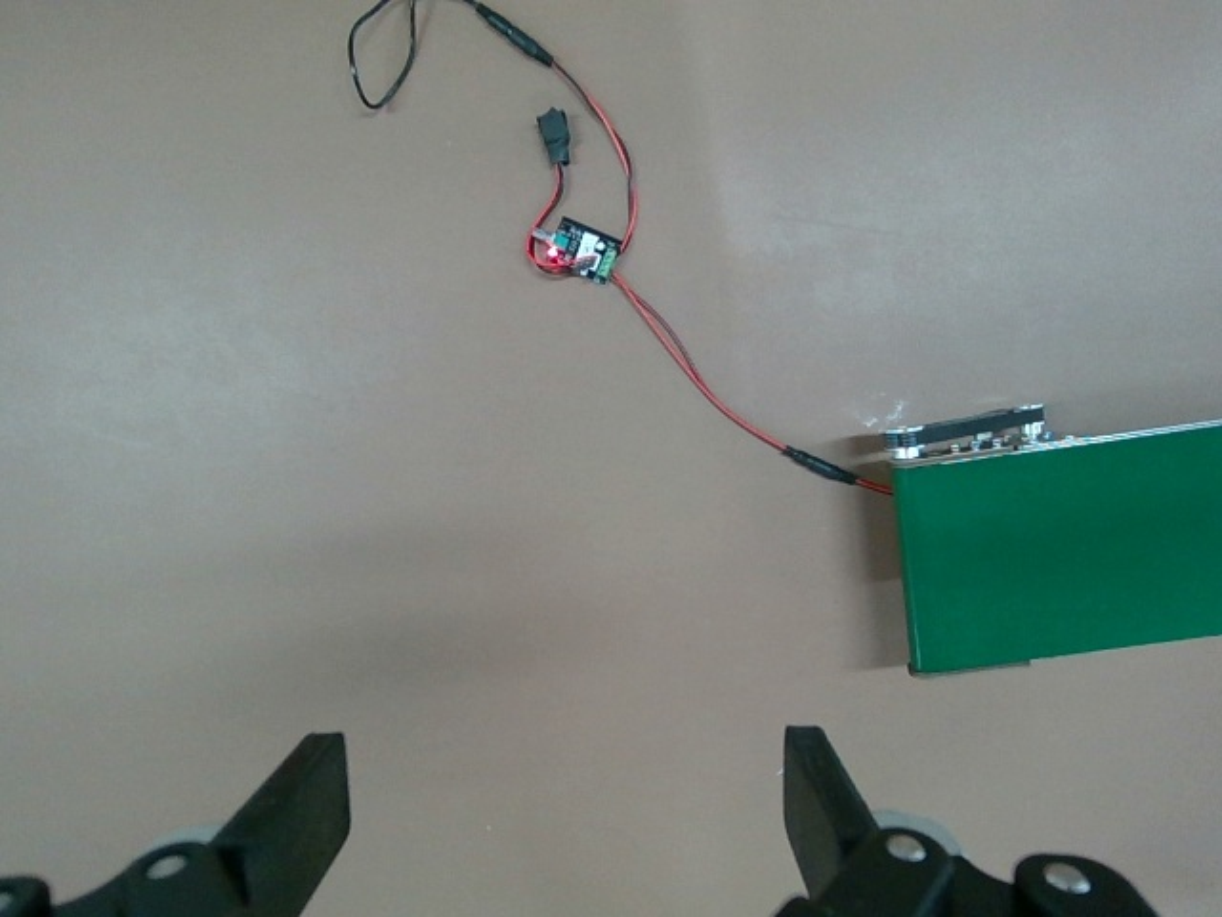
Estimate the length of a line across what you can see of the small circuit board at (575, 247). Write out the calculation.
Real size ≈ 4.8 cm
Edge pixels: (553, 238), (613, 263)
Size in the image = √((613 − 553)² + (263 − 238)²) = 65 px
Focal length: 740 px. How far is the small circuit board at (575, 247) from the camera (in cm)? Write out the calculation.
Distance from the camera = focal length × real size / size in the image = 740 × 4.8 / 65 = 54.6 cm
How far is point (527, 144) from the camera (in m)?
0.551
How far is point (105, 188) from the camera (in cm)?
56.6
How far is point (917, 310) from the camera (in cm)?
55.6
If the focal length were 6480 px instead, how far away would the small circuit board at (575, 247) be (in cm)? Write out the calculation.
Distance from the camera = focal length × real size / size in the image = 6480 × 4.8 / 65 = 478.5 cm
